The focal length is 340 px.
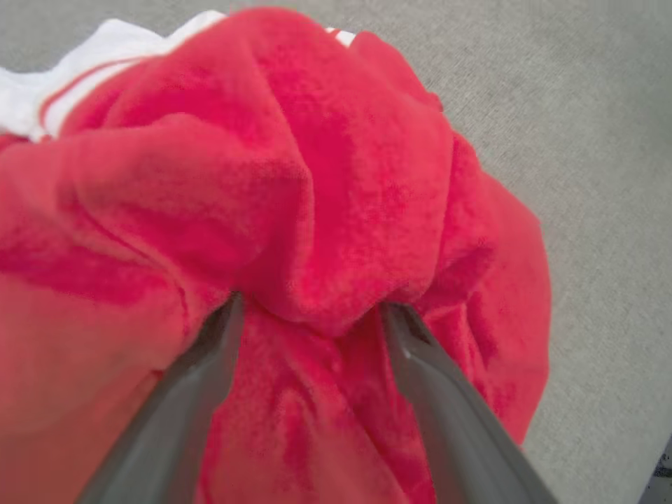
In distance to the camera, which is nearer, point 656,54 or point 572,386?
point 572,386

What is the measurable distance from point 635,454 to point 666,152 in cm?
15.6

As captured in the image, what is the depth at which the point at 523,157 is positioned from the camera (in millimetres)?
168

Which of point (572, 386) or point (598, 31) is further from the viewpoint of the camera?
point (598, 31)

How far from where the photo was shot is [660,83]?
197 millimetres

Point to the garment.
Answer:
[263, 175]

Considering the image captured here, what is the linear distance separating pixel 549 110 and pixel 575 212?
5.5 cm

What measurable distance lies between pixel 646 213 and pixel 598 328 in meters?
0.069

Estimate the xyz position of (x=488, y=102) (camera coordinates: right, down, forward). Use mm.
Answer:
(76, -75, 172)

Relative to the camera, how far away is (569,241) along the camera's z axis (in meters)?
0.165

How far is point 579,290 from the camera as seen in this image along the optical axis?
0.162m

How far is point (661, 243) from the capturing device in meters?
0.175

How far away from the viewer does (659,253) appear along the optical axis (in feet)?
0.571

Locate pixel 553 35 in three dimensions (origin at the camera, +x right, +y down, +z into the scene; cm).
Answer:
(12.3, -12.2, 19.0)

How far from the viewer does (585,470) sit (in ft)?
0.492

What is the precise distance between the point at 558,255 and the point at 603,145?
7.0cm

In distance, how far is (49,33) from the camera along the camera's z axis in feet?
0.534
